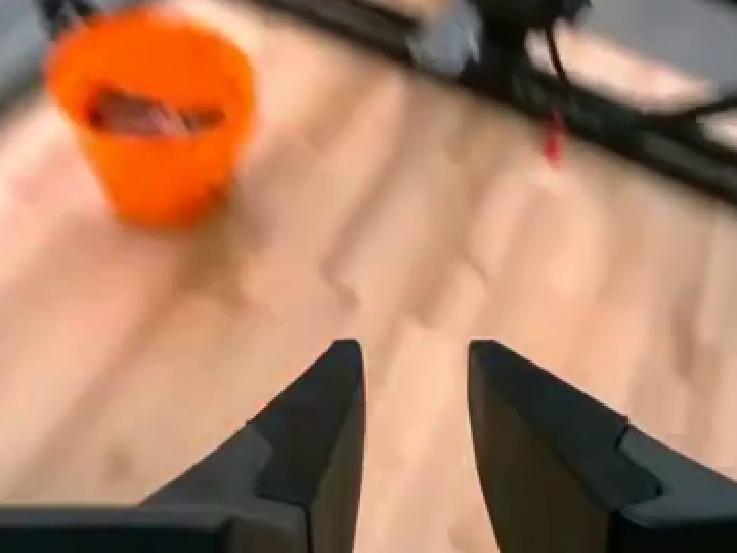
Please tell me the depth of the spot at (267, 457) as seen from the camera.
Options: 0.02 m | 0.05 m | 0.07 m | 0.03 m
0.07 m
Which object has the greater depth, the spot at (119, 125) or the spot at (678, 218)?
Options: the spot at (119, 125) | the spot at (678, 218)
the spot at (678, 218)
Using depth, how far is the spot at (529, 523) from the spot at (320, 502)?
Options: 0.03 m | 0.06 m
0.03 m
